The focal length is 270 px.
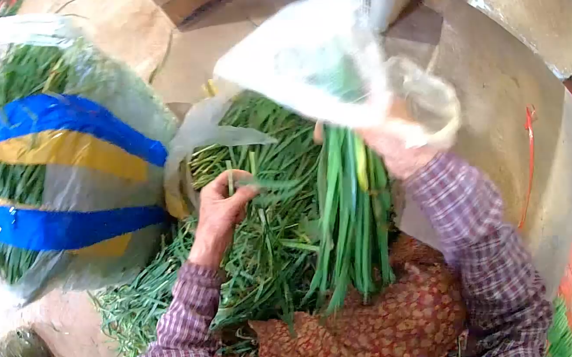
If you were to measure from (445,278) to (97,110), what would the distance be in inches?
21.22

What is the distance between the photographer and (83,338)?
699 millimetres

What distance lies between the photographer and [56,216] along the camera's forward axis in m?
0.274

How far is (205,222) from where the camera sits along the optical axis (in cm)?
35.3

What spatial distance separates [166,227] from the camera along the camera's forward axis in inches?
23.93

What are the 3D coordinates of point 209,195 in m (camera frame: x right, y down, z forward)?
(-0.110, 0.023, 0.374)

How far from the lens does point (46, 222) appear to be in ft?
0.863

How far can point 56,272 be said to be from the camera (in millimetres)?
268

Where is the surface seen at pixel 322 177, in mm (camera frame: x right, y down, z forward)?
(33, -1, 245)

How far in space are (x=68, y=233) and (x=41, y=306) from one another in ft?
3.445

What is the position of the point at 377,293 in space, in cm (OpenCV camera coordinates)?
(12.6, 15.1, 32.1)

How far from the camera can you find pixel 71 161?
28.8cm

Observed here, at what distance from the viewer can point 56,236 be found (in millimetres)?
277

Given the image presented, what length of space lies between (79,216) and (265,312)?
0.399 meters

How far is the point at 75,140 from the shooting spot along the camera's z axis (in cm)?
29.0
